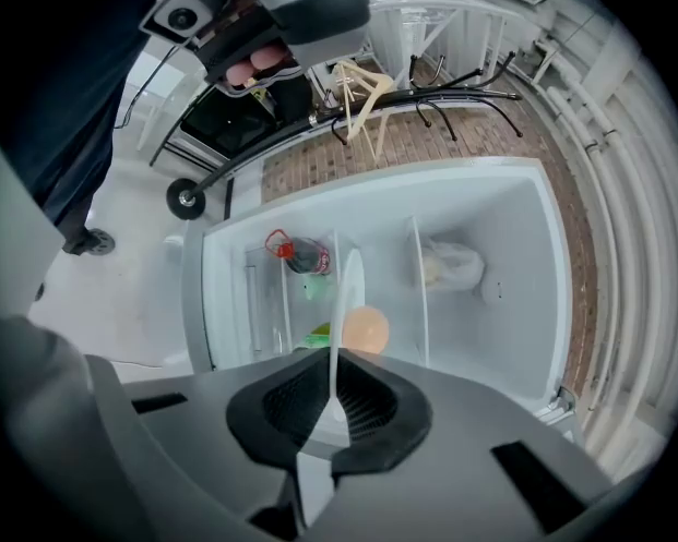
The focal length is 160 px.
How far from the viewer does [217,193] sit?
1030 mm

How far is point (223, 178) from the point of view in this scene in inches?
41.86

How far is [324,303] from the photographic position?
68.4 cm

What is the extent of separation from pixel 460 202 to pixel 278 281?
0.508m

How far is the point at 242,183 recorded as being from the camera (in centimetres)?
107.9

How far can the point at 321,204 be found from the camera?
0.296 meters

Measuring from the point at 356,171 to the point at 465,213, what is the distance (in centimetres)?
68.5

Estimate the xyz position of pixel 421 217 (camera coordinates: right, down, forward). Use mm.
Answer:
(211, -136, 383)

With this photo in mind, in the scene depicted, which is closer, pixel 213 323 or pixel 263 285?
pixel 213 323

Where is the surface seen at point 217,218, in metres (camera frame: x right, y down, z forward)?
(-0.898, -0.388, 1.037)

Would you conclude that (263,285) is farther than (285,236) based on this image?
Yes

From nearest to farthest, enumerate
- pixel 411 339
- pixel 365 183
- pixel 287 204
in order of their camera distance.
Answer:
1. pixel 365 183
2. pixel 287 204
3. pixel 411 339

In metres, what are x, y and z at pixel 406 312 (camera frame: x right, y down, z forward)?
(0.272, 0.167, 0.626)

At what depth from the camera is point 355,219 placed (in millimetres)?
382

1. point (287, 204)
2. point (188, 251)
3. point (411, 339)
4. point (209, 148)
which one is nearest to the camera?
point (287, 204)

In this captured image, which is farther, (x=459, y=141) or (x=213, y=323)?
(x=459, y=141)

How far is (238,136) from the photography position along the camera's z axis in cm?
69.1

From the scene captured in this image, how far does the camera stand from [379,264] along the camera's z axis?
66.5cm

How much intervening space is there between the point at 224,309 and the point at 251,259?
0.570 ft

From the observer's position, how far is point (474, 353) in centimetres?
39.0

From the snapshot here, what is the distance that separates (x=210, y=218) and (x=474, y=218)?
57.07 inches

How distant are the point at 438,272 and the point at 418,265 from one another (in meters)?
0.113

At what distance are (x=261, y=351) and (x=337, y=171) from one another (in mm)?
962
